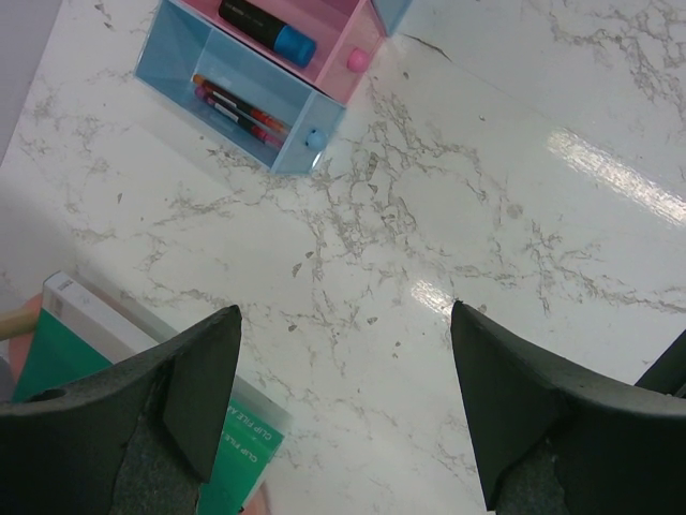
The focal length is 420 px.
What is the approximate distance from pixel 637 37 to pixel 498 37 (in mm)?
105

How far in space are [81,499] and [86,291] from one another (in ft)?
1.542

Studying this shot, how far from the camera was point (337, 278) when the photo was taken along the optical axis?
0.419 meters

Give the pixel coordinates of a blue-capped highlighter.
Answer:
[269, 21]

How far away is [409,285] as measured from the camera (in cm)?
40.0

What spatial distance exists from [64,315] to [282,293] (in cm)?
25.0

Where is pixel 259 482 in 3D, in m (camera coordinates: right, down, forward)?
(-0.091, 0.227, 0.424)

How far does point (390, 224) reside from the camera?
1.307ft

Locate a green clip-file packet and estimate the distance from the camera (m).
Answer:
[230,452], 0.418 m

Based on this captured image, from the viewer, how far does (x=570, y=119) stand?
1.142 ft

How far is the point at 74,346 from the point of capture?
469 millimetres

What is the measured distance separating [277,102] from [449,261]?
225mm

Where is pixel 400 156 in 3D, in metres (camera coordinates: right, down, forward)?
(0.047, -0.095, 0.389)

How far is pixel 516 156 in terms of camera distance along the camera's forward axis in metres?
0.363

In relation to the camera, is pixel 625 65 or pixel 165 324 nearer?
pixel 625 65

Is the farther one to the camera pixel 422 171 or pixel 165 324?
pixel 165 324

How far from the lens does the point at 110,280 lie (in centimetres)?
49.3

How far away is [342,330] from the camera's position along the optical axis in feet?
1.390

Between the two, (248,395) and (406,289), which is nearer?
(406,289)
